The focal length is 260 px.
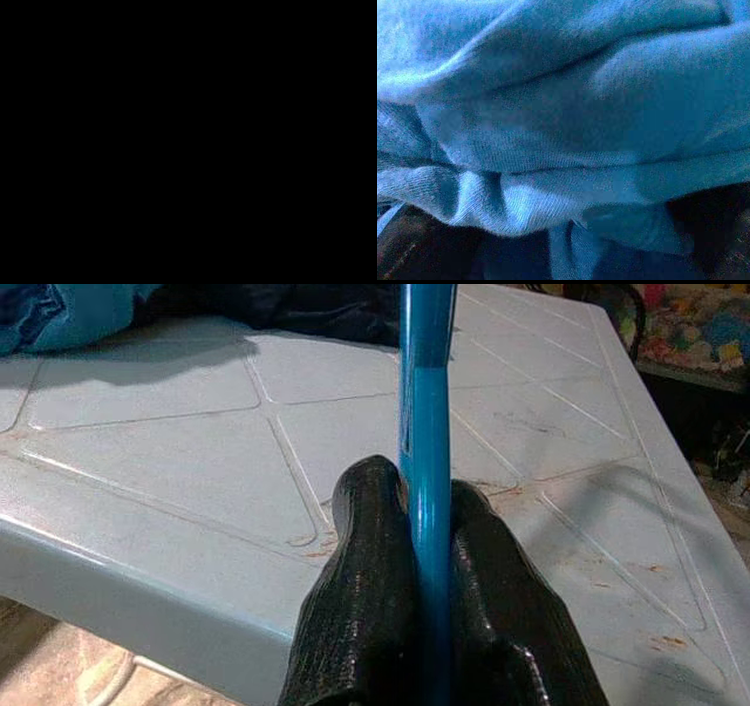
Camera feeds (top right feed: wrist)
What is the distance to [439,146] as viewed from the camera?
0.06m

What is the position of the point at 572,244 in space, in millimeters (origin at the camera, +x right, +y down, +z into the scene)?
(3, 35, 86)

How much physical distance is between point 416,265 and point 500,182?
0.090ft

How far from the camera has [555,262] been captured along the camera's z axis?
8.8 cm

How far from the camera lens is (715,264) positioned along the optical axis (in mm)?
70

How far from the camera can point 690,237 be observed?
0.252 ft

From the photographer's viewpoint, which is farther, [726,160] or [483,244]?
[483,244]

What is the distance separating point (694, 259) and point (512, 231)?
0.185 feet

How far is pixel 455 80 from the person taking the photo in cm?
5.1

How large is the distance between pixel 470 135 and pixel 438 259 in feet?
0.12

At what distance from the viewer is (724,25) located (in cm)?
6.0

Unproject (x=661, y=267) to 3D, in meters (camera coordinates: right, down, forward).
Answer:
(0.033, 0.043, 0.086)

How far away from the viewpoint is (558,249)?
8.7 centimetres

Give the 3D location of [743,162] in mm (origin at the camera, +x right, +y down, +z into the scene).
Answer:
(43, 5, 61)

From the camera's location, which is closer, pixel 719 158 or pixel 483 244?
pixel 719 158

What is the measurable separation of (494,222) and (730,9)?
7.6cm

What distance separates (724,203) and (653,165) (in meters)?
0.03

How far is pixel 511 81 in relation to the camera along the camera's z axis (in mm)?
53

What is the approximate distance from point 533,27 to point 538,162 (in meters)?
0.03

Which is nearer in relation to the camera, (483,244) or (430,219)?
(430,219)

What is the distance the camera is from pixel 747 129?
61 millimetres
